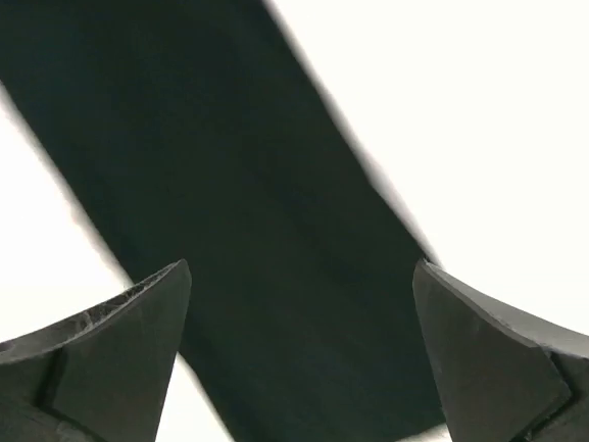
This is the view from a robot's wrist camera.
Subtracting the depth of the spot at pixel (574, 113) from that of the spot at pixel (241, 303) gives 9.2 centimetres.
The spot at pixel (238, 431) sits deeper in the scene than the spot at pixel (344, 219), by 6.6 centimetres.
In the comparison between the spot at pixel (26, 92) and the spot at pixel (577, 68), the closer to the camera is the spot at pixel (577, 68).
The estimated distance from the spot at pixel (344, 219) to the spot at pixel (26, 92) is 29.1 centimetres.
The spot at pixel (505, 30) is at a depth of 22.2 centimetres.
